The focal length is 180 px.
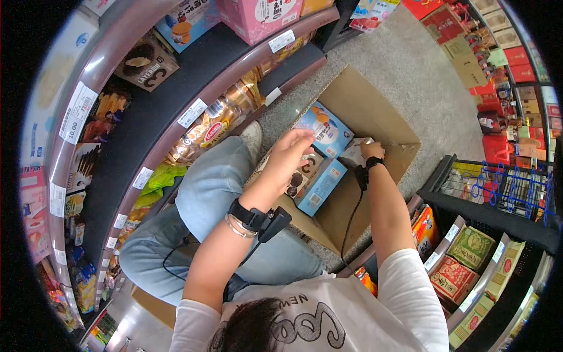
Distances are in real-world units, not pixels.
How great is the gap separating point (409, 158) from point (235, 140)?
1.892ft

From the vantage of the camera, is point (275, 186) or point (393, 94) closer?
point (275, 186)

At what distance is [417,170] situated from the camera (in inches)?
37.13

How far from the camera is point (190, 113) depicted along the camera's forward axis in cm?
36.3

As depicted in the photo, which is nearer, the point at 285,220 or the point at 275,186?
the point at 275,186

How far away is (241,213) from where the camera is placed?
0.873 ft

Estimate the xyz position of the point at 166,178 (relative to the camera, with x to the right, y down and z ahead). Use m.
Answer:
(-0.433, 0.007, 0.502)

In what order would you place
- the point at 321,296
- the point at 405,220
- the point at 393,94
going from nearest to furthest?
the point at 321,296 < the point at 405,220 < the point at 393,94

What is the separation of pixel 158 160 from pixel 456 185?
132.0 cm

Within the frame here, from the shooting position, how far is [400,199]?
0.324 m

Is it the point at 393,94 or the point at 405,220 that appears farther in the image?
the point at 393,94

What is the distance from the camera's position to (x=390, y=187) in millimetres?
350

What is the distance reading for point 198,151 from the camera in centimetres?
51.9

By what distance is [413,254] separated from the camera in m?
0.222

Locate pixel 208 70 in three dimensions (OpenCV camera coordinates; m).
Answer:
(-0.203, -0.250, 0.339)

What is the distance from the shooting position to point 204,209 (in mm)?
291

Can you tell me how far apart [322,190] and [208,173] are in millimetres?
443

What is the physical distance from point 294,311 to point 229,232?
0.165 meters

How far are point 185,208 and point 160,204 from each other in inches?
20.18

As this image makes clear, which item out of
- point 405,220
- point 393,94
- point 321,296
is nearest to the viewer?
point 321,296

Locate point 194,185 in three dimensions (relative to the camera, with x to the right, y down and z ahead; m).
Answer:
(-0.179, 0.016, 0.293)

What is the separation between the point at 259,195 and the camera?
26.6cm

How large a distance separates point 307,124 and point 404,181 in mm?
678
